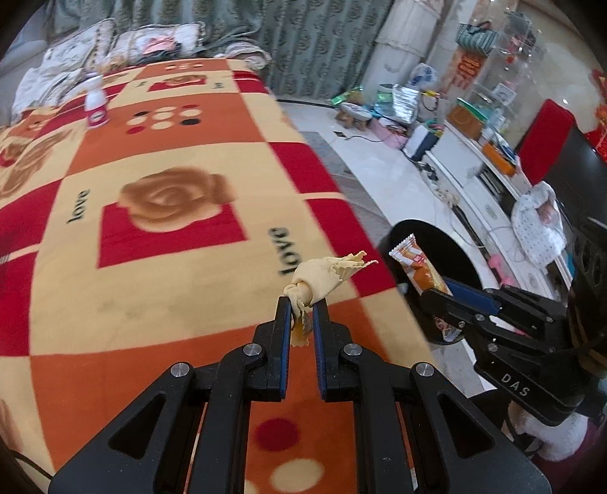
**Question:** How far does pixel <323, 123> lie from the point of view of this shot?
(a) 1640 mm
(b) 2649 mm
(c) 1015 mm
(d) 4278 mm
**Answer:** a

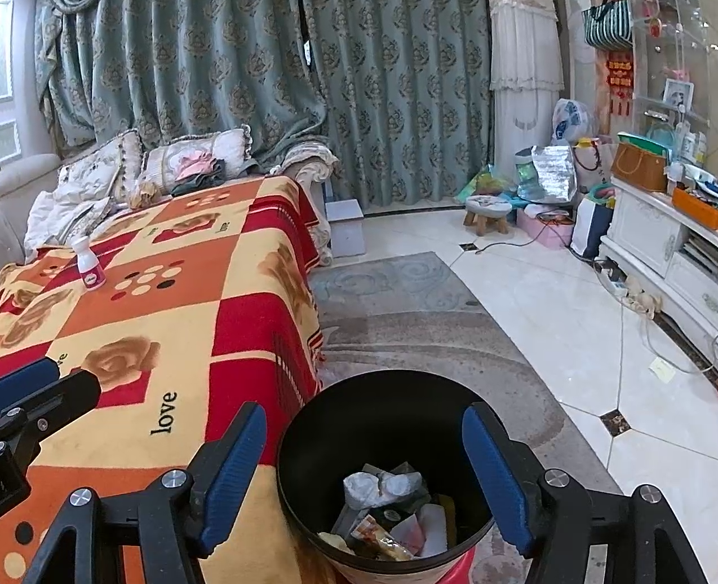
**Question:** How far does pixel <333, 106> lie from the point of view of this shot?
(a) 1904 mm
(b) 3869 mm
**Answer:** a

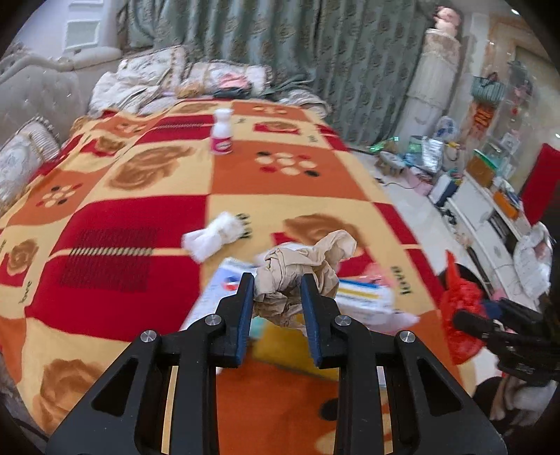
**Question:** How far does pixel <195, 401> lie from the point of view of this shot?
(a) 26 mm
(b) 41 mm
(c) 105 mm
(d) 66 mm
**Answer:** b

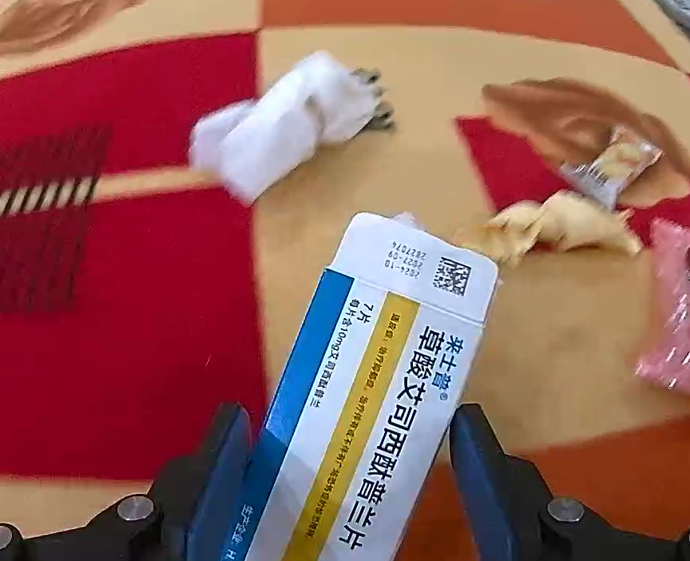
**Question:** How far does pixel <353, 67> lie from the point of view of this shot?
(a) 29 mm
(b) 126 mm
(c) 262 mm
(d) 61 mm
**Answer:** c

